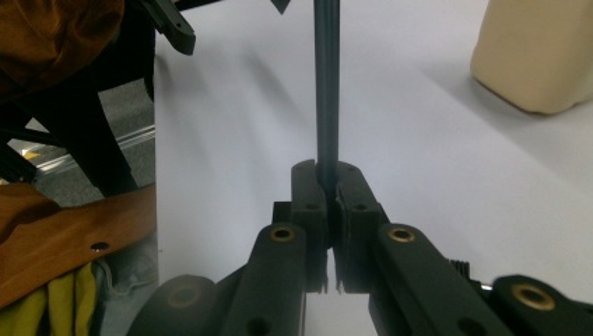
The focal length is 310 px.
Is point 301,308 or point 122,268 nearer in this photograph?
point 301,308

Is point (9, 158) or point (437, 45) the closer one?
point (437, 45)

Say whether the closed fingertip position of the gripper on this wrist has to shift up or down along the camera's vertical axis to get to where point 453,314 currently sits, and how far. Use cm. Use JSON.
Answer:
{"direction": "down", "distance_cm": 1.6}

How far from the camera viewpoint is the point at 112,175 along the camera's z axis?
484 millimetres

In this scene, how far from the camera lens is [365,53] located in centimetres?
32.2

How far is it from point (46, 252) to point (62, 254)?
1.2 cm

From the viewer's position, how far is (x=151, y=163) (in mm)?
1324

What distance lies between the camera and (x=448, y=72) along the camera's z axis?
282 mm

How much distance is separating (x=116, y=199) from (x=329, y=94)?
0.410m

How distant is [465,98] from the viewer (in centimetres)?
25.7

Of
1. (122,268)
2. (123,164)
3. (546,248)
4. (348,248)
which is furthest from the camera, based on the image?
(123,164)

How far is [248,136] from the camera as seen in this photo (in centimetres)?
26.9

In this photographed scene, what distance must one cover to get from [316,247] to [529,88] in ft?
0.755

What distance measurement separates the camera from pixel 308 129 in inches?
10.38

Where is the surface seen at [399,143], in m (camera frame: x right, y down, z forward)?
(0.081, -0.018, 0.238)

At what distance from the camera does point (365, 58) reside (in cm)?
31.7

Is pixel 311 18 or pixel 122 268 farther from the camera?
pixel 311 18

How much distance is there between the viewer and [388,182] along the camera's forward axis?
217mm

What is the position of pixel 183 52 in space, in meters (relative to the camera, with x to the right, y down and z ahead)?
(-0.075, -0.077, 0.204)

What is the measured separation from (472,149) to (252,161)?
0.551 feet

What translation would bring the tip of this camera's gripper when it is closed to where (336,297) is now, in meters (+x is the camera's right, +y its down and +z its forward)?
(0.014, 0.068, 0.061)

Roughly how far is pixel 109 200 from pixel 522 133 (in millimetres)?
454

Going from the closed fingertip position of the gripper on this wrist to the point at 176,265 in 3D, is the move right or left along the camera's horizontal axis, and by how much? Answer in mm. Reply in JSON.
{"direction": "left", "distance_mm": 88}

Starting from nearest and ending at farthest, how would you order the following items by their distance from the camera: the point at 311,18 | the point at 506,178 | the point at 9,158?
1. the point at 506,178
2. the point at 311,18
3. the point at 9,158

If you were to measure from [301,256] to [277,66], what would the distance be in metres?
0.301

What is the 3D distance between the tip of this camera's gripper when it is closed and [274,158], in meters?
0.139

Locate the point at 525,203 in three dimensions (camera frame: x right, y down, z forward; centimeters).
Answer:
(14.5, 2.3, 19.1)
